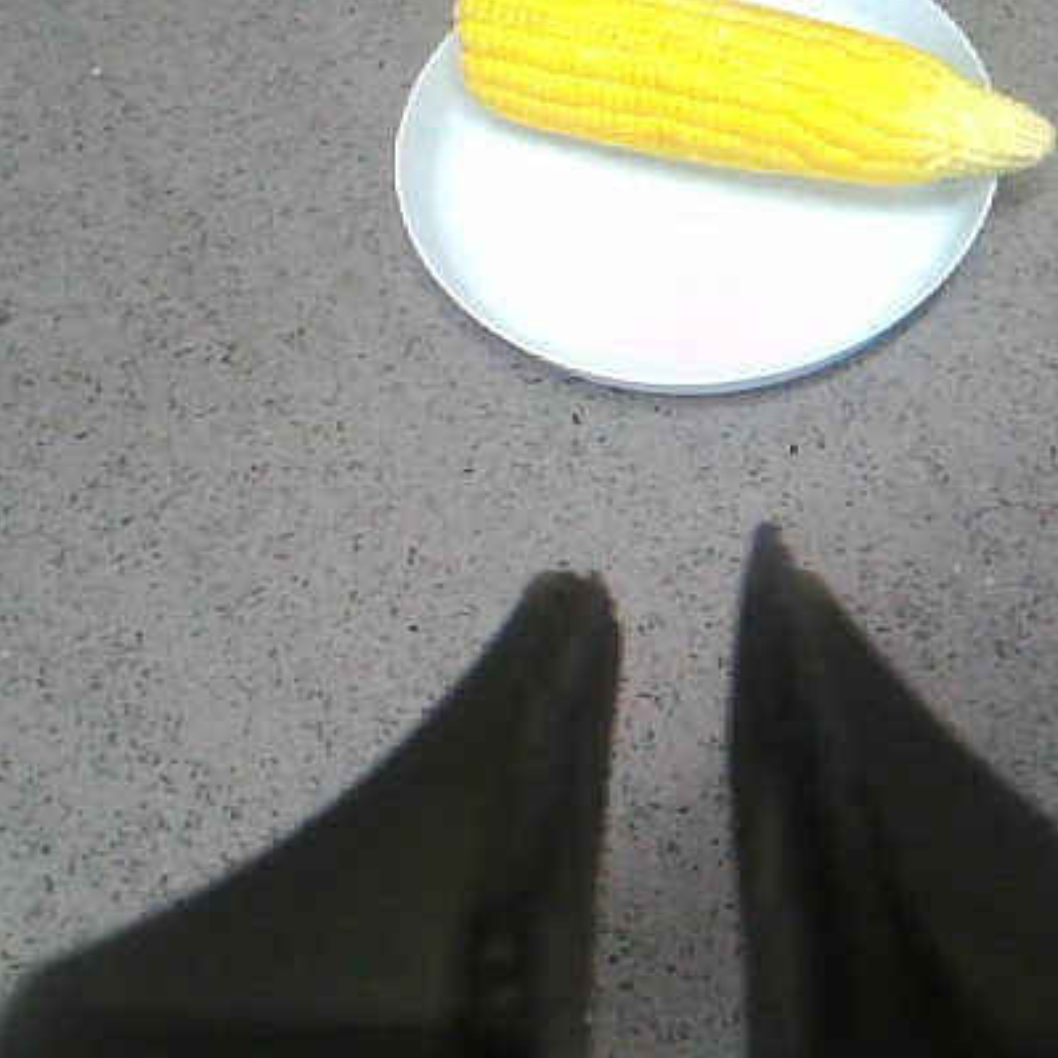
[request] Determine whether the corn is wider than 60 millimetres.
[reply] No.
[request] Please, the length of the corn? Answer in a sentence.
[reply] Physically, the corn is about 177 millimetres in length.
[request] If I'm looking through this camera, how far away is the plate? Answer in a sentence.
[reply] The scene depth at the plate is 385 millimetres.
